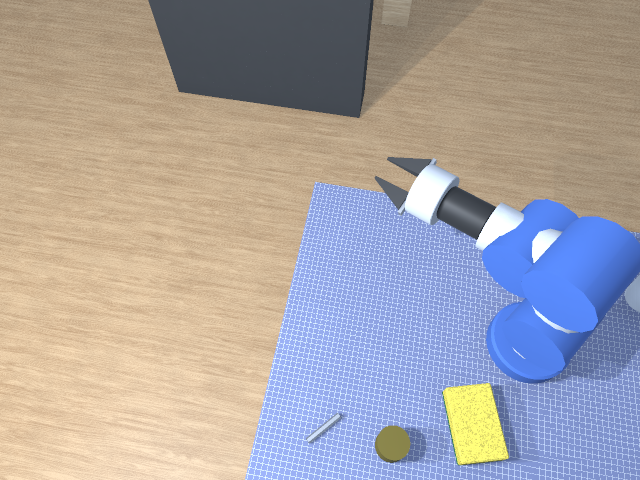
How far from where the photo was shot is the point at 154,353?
5.279 feet

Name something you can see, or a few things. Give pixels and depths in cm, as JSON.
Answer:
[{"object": "cylinder", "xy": [392, 444], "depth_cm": 74.8}, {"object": "sponge", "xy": [474, 424], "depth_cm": 76.8}]

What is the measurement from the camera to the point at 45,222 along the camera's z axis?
1.830 meters

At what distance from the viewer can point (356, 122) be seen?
203.9 cm

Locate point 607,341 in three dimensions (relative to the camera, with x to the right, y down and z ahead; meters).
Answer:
(0.474, 0.167, 0.857)

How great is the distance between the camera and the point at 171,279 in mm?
1726

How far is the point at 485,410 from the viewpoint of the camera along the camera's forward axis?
0.777 m

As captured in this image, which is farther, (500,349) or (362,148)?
(362,148)

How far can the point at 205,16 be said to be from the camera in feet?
5.744

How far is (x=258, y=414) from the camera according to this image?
152.3 centimetres

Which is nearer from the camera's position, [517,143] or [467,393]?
[467,393]

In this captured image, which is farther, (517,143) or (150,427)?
(517,143)

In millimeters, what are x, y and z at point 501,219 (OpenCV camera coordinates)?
(252, -28, 723)

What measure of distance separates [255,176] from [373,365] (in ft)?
3.968

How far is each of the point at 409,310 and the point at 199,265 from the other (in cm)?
103.1

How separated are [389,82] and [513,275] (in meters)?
1.579

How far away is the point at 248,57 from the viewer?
6.154ft

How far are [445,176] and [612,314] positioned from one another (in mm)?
397
